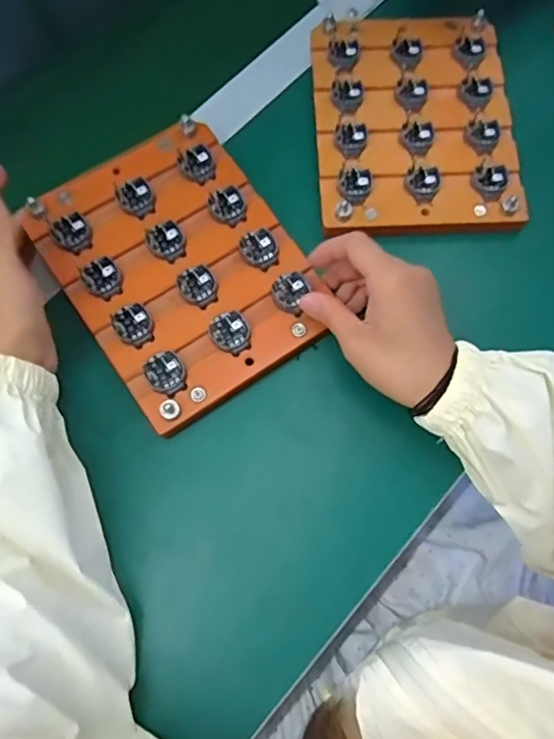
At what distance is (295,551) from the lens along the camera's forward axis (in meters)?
0.372

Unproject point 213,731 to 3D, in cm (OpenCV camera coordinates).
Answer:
(-3.7, 21.4, 32.9)

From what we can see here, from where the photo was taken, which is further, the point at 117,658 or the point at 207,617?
the point at 207,617

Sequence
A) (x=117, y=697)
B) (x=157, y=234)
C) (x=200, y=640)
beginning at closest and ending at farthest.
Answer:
(x=117, y=697)
(x=200, y=640)
(x=157, y=234)

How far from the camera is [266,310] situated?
389 millimetres

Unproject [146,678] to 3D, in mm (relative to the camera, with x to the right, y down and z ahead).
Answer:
(-77, 183, 334)

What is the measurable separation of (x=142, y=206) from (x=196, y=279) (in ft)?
0.223

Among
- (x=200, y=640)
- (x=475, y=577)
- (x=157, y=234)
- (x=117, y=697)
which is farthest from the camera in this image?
(x=475, y=577)

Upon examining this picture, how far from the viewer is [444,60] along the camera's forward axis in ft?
1.487

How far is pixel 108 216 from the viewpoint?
1.328ft

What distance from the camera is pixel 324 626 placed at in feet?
1.176

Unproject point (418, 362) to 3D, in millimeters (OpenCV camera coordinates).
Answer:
(83, -4, 329)

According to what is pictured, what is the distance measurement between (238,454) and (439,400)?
0.455 ft

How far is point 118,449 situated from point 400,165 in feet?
0.941

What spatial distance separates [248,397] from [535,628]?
0.233m

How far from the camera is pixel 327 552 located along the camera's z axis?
37.1 cm

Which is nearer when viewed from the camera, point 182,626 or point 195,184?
point 182,626

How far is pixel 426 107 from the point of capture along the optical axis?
442 mm

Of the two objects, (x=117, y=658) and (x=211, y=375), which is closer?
(x=117, y=658)

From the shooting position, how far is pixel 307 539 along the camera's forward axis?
374 millimetres

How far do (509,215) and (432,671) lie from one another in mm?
311

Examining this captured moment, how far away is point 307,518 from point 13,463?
0.183 m

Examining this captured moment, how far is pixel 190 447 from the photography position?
380 millimetres
